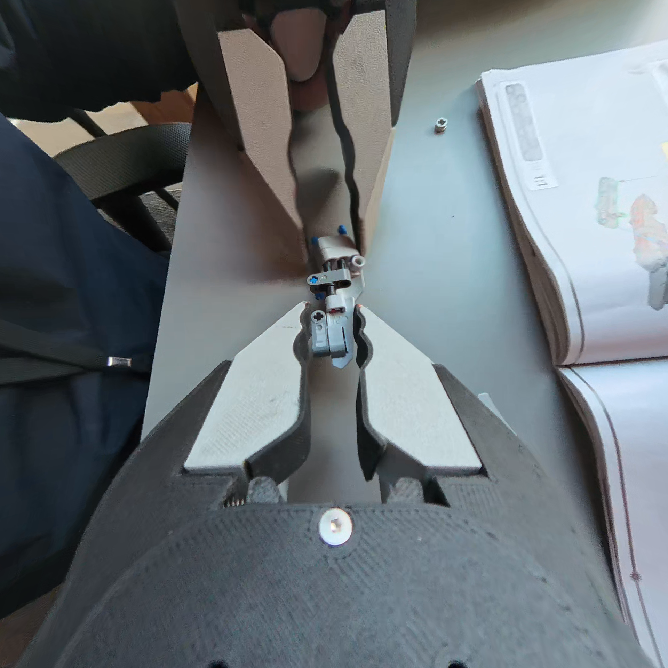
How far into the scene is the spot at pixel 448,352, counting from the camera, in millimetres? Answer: About 154 millimetres
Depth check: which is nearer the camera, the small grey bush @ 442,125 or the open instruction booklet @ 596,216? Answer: The open instruction booklet
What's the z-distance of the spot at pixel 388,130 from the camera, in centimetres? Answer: About 13.5 centimetres
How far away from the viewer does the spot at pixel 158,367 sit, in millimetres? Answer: About 179 millimetres
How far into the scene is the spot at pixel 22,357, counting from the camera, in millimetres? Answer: About 173 millimetres
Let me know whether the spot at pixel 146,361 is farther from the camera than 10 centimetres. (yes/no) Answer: Yes
